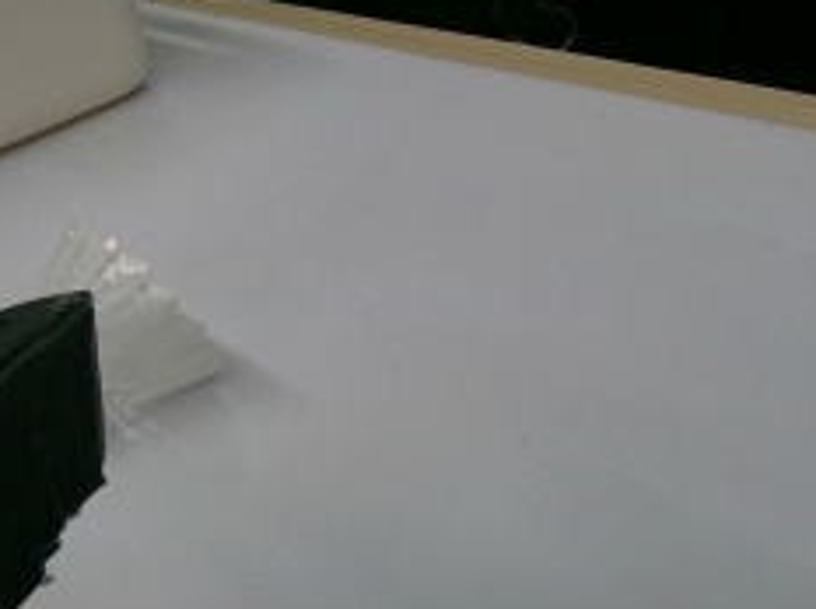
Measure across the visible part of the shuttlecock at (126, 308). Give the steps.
Real size ≈ 5.4 cm
Edge pixels: (89, 237), (171, 392)
Size in pixels = sqrt((171 - 89)^2 + (392 - 237)^2) = 175 px
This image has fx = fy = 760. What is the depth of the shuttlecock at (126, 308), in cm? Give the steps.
Depth = focal length * real size / size in pixels = 760 * 5.4 / 175 = 23.5 cm
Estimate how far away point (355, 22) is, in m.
0.52
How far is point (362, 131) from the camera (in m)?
0.38
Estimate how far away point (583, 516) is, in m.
0.19
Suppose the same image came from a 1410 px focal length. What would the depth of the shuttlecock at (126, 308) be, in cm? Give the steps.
Depth = focal length * real size / size in pixels = 1410 * 5.4 / 175 = 43.5 cm
